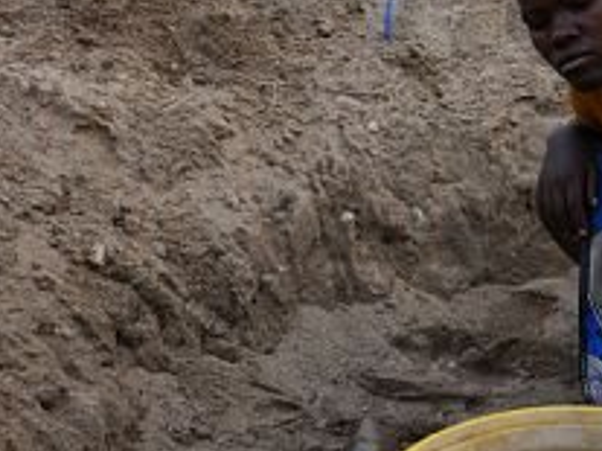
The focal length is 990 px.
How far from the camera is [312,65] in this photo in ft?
12.1

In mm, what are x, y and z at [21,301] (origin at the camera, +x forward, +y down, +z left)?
(2403, 166, 593)

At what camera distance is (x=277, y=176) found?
125 inches

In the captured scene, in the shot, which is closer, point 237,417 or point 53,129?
point 237,417

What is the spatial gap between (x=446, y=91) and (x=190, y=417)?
179 centimetres

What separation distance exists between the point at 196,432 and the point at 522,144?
1.74m

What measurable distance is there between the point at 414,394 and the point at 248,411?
17.4 inches

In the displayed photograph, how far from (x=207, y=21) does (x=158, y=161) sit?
814 millimetres

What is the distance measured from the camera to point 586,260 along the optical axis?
2322 millimetres

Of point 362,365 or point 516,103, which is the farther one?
point 516,103

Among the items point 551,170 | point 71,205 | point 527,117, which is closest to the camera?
point 551,170

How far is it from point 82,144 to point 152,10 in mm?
831

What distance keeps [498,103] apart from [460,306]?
0.94 metres

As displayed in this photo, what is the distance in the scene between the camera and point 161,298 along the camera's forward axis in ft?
8.74

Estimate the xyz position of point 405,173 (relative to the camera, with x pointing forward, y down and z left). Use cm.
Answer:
(340, -18, -36)

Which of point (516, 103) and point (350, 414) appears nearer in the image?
point (350, 414)

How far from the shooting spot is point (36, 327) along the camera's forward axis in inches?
93.7

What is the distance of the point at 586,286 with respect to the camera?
91.1 inches

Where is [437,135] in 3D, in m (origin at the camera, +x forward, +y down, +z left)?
(3.54, -0.32, -0.49)

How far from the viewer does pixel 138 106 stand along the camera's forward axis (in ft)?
10.4

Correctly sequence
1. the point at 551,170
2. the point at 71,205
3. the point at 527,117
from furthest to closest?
the point at 527,117
the point at 71,205
the point at 551,170

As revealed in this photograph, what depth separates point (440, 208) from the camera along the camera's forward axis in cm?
336

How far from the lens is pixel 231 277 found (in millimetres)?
2825
